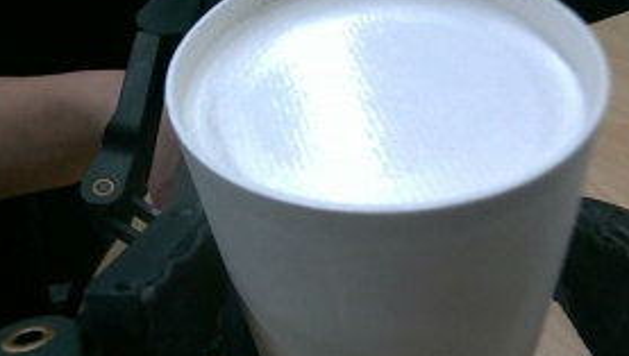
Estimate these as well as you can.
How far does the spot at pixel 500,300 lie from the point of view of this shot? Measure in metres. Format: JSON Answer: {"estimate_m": 0.064}
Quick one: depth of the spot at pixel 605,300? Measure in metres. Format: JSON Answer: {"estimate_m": 0.078}
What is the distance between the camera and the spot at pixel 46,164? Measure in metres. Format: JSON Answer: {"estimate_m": 0.312}
